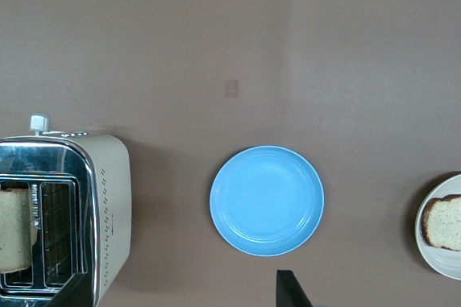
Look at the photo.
Gripper vs the toaster @ column 75, row 173 in the camera picture: move up or move down to point straight at it? Answer in JSON. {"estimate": "up"}
The blue plate @ column 266, row 192 — how far ahead of the fingertips along the approach axis? (Unit: inches) Answer in JSON. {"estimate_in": 15.5}
How far in front of the end effector tip, along its axis, is the toaster @ column 75, row 173? (Unit: inches) Answer in JSON. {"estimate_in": 8.6}
